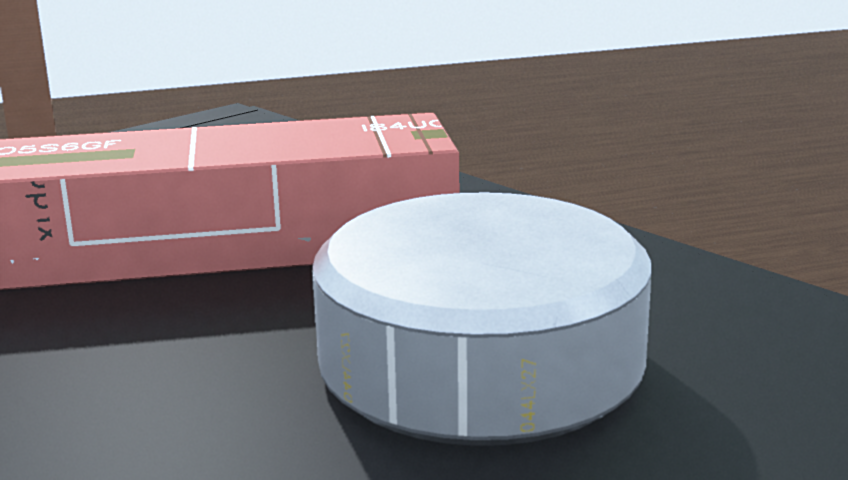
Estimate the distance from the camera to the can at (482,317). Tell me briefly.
Estimated at 25 cm.

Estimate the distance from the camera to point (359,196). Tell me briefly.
Estimated at 36 cm.

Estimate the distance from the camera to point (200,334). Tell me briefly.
Estimated at 32 cm.

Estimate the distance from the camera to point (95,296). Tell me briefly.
Estimated at 35 cm.

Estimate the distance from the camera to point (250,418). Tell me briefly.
Estimated at 28 cm.

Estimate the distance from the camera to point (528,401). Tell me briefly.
Estimated at 26 cm.

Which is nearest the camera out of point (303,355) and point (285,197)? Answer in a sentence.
It's point (303,355).

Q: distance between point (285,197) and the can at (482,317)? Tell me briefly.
roughly 12 cm

